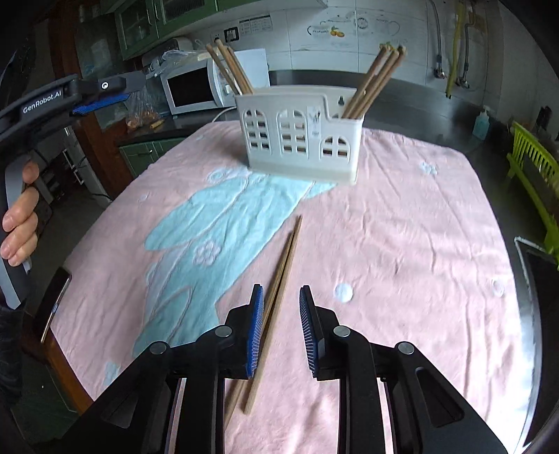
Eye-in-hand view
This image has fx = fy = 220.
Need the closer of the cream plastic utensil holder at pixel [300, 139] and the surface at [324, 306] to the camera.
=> surface at [324, 306]
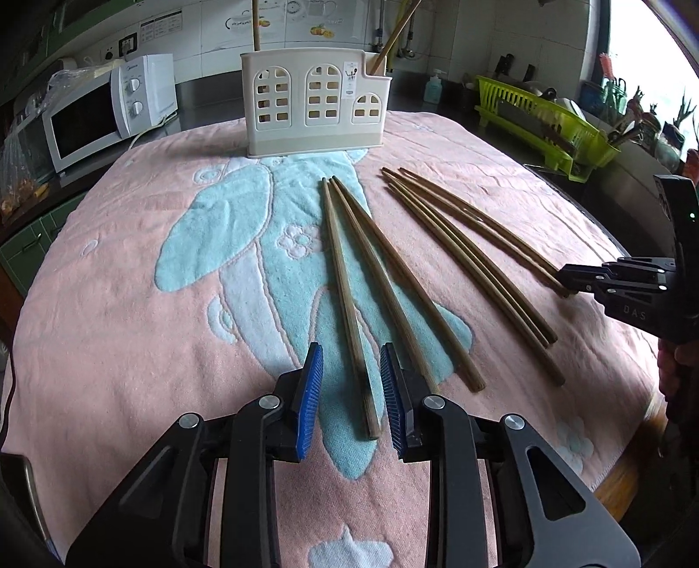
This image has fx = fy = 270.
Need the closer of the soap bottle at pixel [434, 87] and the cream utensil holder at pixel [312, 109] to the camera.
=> cream utensil holder
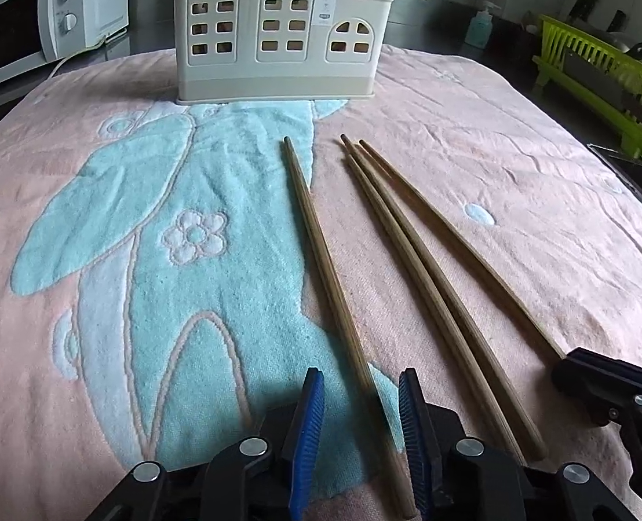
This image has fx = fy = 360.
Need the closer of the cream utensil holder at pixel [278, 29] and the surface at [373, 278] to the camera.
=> surface at [373, 278]
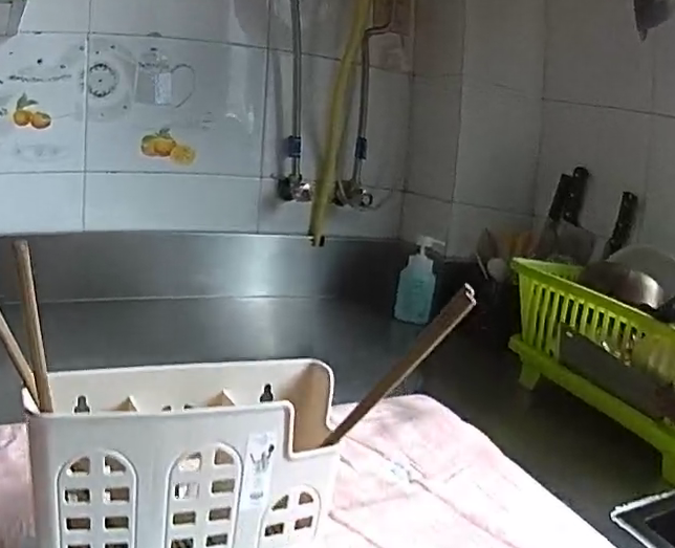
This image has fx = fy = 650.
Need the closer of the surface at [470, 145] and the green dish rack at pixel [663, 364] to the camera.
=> green dish rack at pixel [663, 364]
